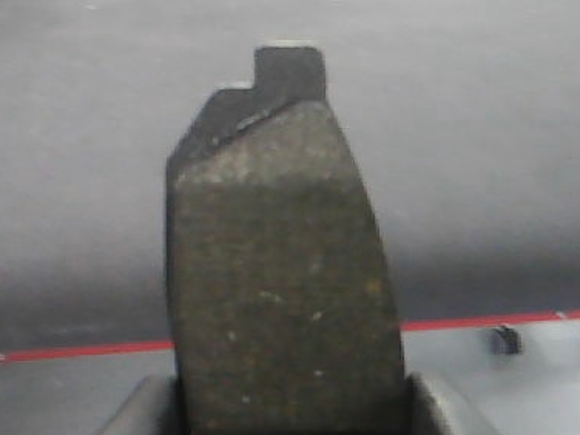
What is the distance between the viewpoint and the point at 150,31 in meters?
0.812

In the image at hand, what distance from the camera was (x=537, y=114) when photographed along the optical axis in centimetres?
67.1

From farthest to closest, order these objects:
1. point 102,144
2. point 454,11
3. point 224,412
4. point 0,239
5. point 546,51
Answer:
point 454,11 → point 546,51 → point 102,144 → point 0,239 → point 224,412

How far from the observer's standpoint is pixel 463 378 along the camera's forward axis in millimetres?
1565

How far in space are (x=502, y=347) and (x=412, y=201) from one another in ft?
3.618

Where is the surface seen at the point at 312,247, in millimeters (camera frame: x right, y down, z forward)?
(3, 4, 108)

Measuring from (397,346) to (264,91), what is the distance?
4.3cm

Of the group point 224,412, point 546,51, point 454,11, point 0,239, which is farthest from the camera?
point 454,11

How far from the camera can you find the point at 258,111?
0.373ft

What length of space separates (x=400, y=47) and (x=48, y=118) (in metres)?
0.355

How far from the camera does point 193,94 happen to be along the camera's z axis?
2.289 feet

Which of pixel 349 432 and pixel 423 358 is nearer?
pixel 349 432

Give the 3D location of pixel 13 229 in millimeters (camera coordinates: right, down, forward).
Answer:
(-196, 8, 539)

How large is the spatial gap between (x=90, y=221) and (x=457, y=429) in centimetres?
48.1

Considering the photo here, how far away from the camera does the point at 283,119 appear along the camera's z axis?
112 mm

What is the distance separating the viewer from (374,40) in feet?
2.612

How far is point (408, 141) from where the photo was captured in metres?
0.634

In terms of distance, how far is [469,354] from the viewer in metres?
1.623

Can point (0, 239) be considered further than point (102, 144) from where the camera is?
No

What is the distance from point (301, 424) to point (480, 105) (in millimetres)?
615

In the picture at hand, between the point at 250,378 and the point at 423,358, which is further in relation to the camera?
the point at 423,358

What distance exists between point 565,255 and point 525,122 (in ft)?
0.504

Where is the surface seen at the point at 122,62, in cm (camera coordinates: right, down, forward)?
(-16.5, -15.2, 75.1)
